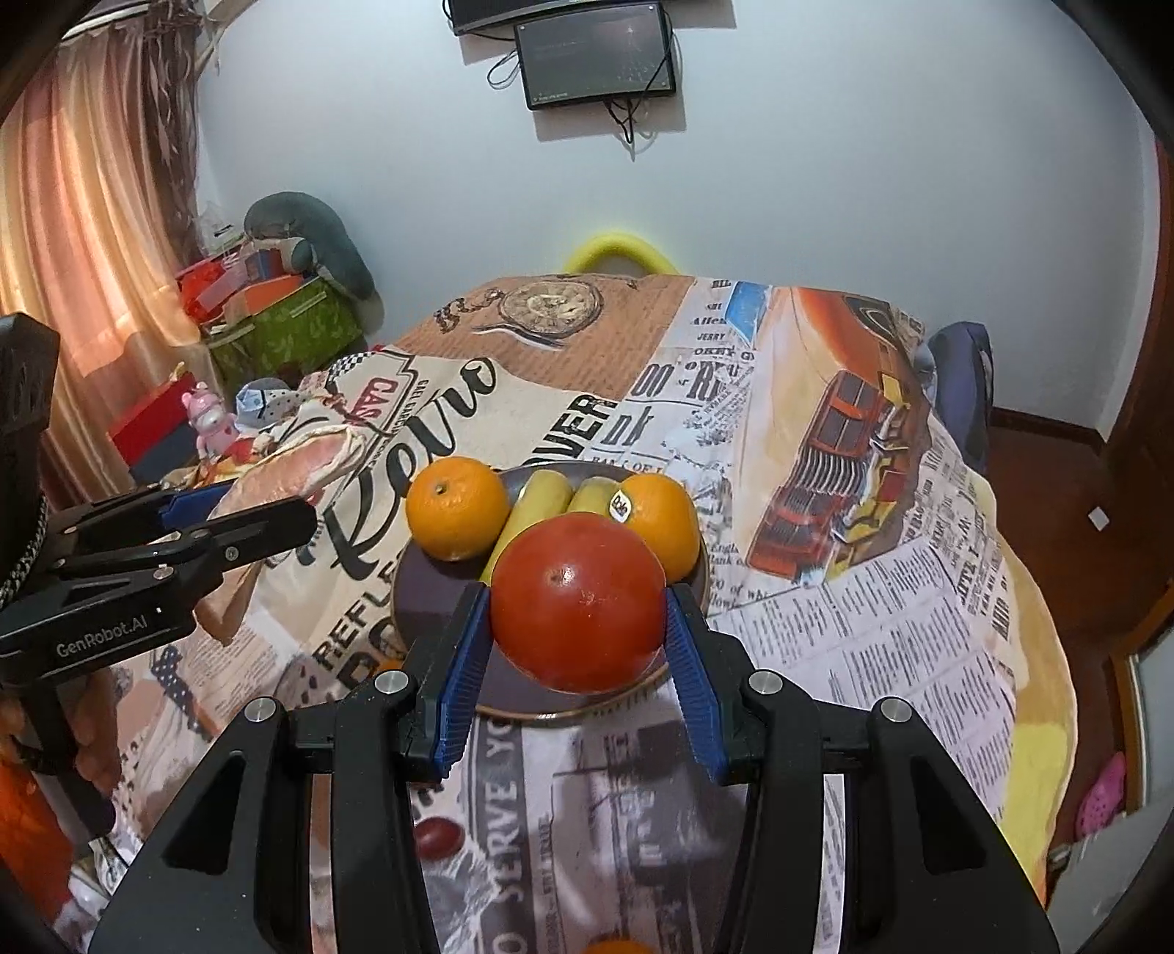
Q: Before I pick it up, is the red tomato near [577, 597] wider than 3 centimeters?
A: yep
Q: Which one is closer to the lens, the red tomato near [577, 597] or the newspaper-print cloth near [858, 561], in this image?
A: red tomato
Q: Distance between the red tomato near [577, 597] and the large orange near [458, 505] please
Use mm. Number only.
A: 180
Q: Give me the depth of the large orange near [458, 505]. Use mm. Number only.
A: 264
